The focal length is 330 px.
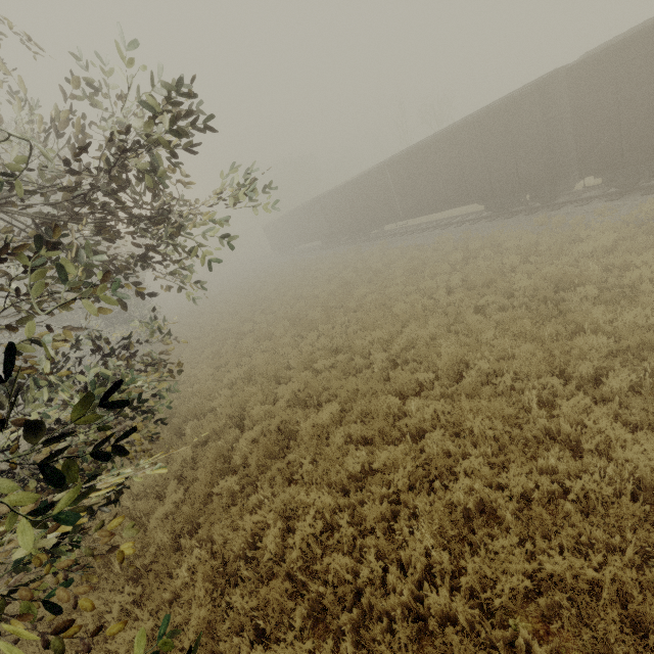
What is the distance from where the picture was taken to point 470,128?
14.7 meters

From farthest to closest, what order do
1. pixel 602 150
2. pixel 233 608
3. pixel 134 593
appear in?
1. pixel 602 150
2. pixel 134 593
3. pixel 233 608

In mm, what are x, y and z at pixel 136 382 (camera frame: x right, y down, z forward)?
(-3117, 911, 5348)

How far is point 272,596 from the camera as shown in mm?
4348

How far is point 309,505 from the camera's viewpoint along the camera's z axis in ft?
18.0

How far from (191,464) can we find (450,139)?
56.9 ft

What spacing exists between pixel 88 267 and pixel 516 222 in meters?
16.7

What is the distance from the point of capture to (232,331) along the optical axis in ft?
59.0

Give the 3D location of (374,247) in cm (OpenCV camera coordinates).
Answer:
(348, -579, 2392)

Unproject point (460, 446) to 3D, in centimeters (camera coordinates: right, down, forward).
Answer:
(225, 201, 552)

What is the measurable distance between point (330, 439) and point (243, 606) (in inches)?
117

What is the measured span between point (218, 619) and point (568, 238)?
46.3 ft

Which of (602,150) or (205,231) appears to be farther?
(602,150)

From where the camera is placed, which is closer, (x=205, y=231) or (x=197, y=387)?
(x=205, y=231)

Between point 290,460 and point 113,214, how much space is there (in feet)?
17.9

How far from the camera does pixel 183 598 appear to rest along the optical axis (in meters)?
4.71

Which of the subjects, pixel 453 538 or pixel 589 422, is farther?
pixel 589 422

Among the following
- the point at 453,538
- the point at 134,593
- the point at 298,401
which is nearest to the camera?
the point at 453,538

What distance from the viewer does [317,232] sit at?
32.3 metres

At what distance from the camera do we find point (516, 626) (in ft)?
11.2

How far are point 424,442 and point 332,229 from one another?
2682 cm

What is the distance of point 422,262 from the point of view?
1596 centimetres
